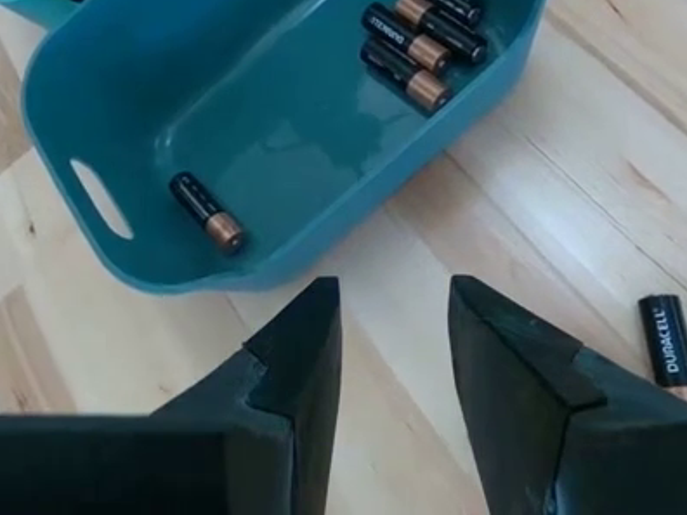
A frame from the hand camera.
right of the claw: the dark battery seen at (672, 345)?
yep

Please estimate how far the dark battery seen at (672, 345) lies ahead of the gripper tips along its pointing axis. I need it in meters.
0.071 meters

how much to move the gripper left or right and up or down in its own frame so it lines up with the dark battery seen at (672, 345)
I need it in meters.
right by 0.106 meters and down by 0.057 meters

